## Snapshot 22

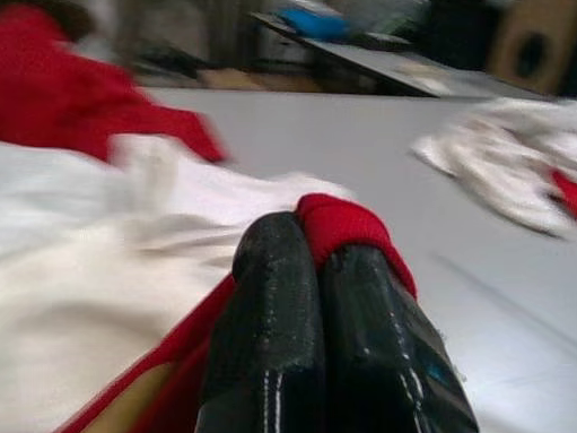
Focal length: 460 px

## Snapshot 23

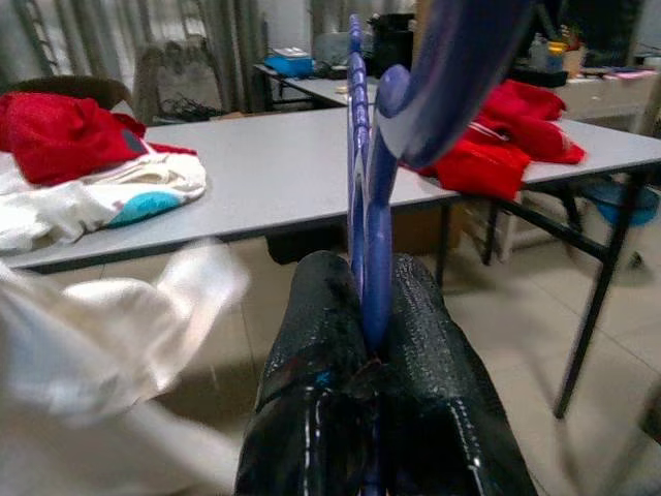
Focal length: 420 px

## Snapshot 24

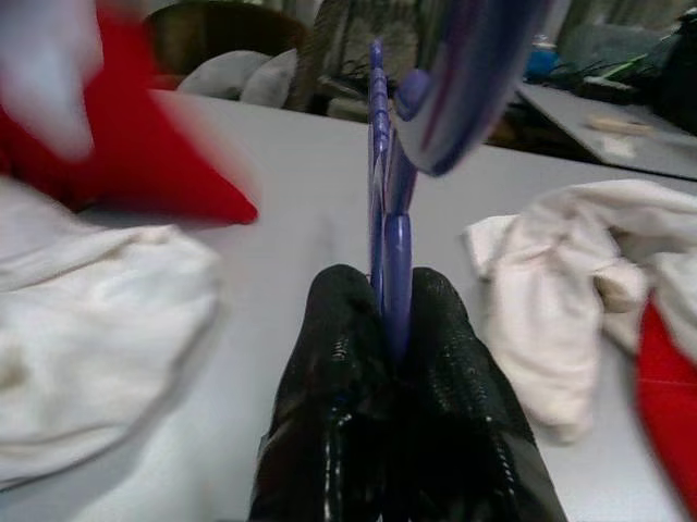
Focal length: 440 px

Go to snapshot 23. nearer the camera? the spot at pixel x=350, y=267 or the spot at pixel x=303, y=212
The spot at pixel x=350, y=267
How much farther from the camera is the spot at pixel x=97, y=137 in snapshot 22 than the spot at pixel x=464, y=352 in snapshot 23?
11.3 inches
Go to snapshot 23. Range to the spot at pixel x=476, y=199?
21.7 inches
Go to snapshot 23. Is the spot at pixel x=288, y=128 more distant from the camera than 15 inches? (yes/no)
Yes
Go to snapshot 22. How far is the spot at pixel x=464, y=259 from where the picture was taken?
14.6 inches
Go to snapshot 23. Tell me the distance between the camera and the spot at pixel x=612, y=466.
34.6 inches
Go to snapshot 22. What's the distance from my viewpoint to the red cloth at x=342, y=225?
3.3 inches
